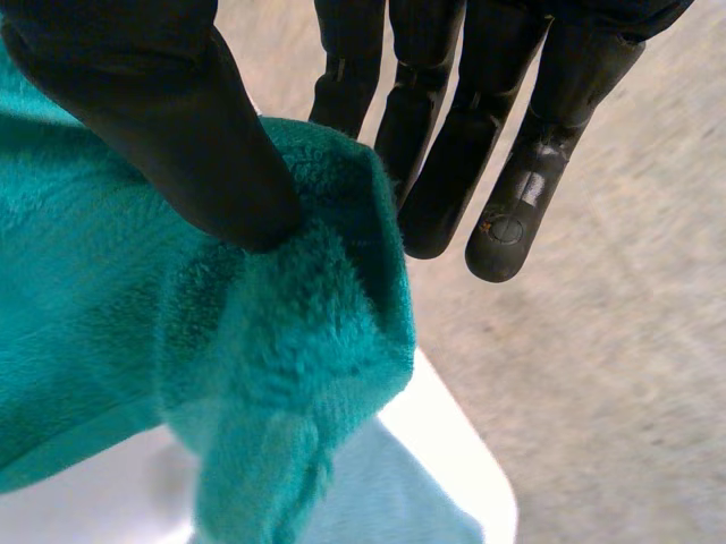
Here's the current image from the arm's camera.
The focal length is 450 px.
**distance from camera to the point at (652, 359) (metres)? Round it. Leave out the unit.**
0.56

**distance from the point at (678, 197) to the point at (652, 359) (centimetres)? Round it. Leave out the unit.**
20

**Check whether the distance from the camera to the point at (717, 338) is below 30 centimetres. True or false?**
False.

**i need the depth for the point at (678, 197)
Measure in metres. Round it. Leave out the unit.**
0.52

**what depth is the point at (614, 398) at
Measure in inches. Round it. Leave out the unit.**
23

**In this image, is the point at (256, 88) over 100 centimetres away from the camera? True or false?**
False.

